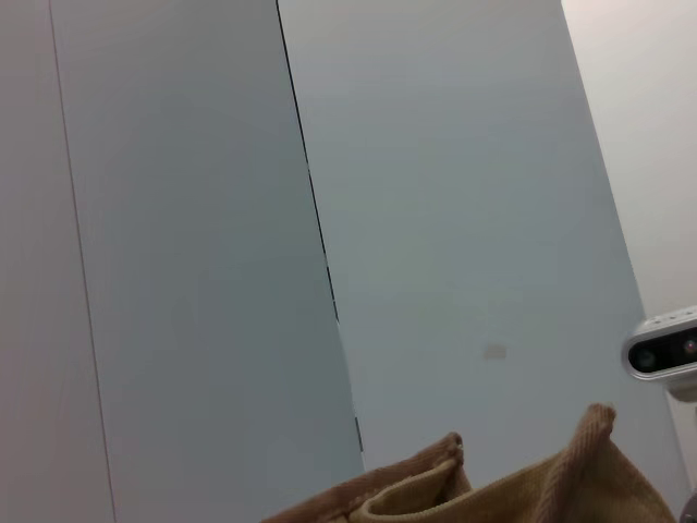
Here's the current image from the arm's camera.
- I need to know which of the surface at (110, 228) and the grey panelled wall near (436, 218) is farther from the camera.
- The grey panelled wall near (436, 218)
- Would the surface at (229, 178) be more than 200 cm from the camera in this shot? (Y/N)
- N
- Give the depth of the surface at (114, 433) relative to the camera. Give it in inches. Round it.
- Approx. 21 in
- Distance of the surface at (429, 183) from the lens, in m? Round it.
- Approx. 0.92 m
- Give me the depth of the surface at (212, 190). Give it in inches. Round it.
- Approx. 28 in
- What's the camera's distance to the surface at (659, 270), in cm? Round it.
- Approx. 91 cm
